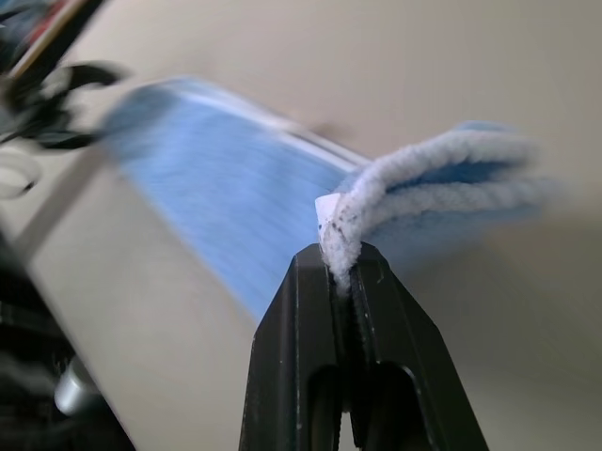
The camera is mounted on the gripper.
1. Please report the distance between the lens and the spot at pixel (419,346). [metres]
About 0.060 m from the camera.
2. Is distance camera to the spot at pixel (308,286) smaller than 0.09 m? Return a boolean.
True
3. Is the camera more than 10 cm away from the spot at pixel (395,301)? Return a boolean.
False
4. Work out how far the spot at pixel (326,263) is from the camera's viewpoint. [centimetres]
The spot at pixel (326,263) sits about 7.4 cm away.
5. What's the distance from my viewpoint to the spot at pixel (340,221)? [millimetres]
Somewhere near 78 mm.
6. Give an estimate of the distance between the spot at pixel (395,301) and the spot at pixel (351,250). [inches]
Roughly 0.5 in.
